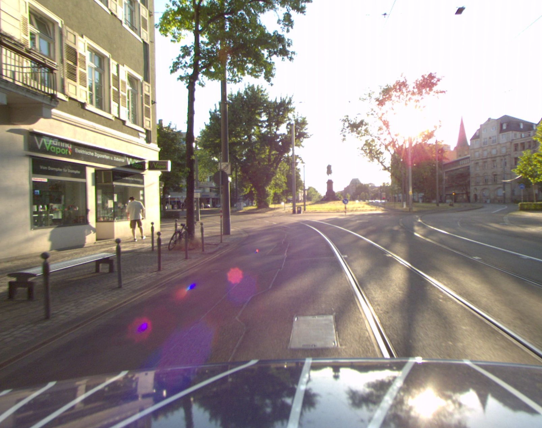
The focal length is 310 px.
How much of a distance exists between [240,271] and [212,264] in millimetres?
1485

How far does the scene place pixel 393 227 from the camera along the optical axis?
19754 mm

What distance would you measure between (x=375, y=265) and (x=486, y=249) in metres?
5.48

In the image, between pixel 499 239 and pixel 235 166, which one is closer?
pixel 499 239

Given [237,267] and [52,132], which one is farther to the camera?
[52,132]

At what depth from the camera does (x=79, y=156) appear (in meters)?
11.7

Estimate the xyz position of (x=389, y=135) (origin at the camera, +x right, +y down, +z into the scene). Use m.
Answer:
(20.09, -12.97, 48.50)

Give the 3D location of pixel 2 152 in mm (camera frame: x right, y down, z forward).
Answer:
(-7099, -1681, 9287)

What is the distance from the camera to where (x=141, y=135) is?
1583 cm

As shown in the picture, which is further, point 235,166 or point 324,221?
point 235,166

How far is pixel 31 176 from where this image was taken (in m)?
10.1

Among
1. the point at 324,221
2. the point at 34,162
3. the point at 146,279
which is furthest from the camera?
the point at 324,221

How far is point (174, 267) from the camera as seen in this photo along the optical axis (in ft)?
28.6

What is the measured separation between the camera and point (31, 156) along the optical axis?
10.1 m

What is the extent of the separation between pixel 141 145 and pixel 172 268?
9146 mm

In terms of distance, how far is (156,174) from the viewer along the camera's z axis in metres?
17.0

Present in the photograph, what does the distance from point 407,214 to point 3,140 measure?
3654cm

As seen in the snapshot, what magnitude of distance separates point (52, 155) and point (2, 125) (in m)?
1.56

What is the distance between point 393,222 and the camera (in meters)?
24.5

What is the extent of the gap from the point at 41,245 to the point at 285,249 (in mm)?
7539

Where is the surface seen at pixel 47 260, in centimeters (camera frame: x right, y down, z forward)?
(-653, 136, 1020)

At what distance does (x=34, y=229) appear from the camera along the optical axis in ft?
34.5

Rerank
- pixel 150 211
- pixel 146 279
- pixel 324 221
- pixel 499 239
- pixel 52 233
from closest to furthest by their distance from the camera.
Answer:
1. pixel 146 279
2. pixel 52 233
3. pixel 499 239
4. pixel 150 211
5. pixel 324 221
